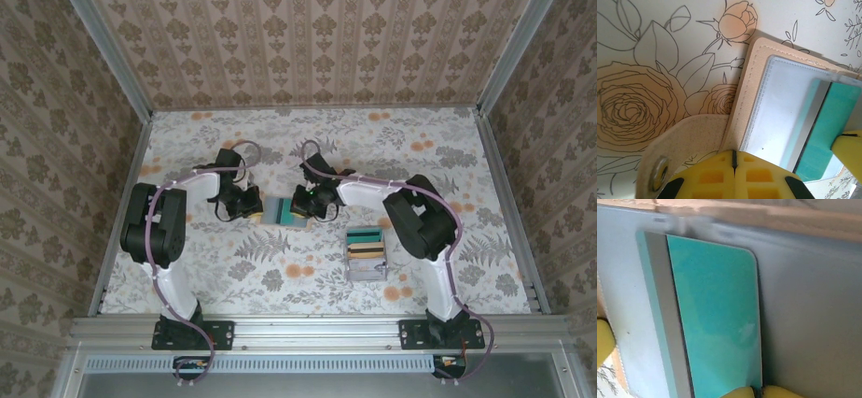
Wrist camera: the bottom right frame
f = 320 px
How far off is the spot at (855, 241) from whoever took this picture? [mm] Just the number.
66
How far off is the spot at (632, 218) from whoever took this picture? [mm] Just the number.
112
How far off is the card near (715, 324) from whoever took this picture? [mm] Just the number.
99
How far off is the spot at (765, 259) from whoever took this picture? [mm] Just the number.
81
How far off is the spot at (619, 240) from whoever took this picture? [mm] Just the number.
122
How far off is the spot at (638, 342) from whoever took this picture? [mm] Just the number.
142
